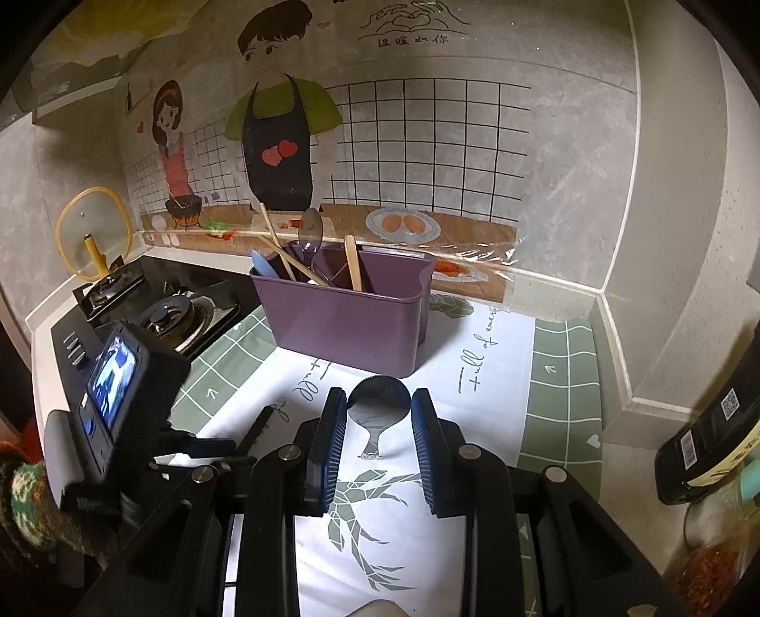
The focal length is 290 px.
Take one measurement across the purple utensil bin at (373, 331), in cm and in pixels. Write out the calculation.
Real span ≈ 12.1 cm
Edges: (330, 360), (344, 254)
Span in pixels = sqrt((344 - 330)^2 + (360 - 254)^2) = 107 px
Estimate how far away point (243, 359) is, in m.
0.335
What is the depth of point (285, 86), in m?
0.336
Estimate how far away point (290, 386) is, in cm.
30.7
